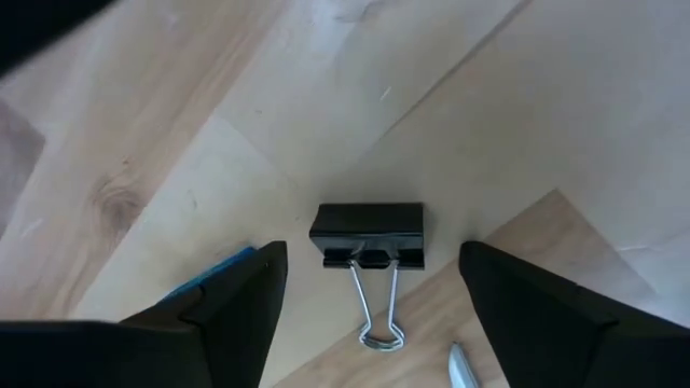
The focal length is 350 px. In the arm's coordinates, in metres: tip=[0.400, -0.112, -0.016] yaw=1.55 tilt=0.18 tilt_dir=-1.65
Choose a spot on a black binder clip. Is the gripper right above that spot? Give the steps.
Black binder clip: pixel (367, 236)
Where the gripper would land: (379, 257)
Offset right in the image ≈ -0.002 m
Offset up in the image ≈ 0.015 m
Image right, in the arm's axes = (cos(yaw), sin(yaw)) = (cos(1.55), sin(1.55)) = (0.021, 1.000)
Image up, in the arm's axes = (-sin(yaw), cos(yaw)) = (-1.000, 0.021)
Move = offset right × image right + offset up × image up = -0.002 × (0.021, 1.000) + 0.015 × (-1.000, 0.021) = (-0.015, -0.002) m
Goal = tip + move = (0.400, -0.112) + (-0.015, -0.002) = (0.385, -0.114) m
Distance to move = √((-0.015)² + (-0.002)²) = 0.015 m
Lined up (within 0.02 m)? 0.015 < 0.02, so yes
